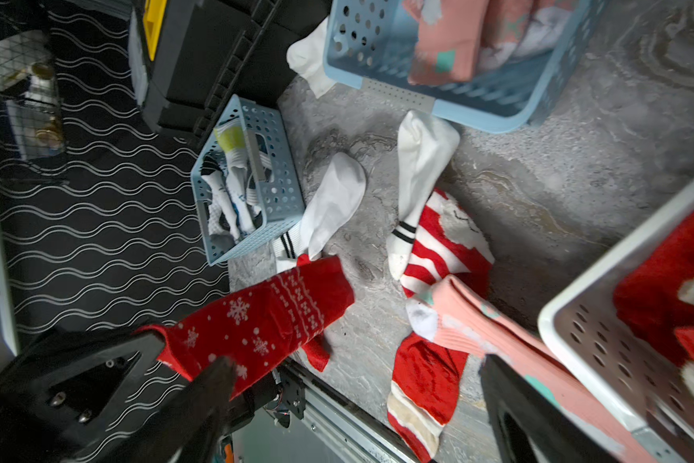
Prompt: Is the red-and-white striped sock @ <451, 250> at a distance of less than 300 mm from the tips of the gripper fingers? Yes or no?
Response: Yes.

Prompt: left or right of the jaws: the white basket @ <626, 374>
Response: Going by the photo, right.

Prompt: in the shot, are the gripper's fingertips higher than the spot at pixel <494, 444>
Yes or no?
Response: Yes.

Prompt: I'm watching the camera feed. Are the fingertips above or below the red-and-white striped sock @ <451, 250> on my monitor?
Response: In the frame, the fingertips are below the red-and-white striped sock @ <451, 250>.

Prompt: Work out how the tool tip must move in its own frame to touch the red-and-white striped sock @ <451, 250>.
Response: It's 0.083 m right, 0.045 m down and 0.146 m forward.

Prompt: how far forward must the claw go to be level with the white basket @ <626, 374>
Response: Estimated 0.045 m.

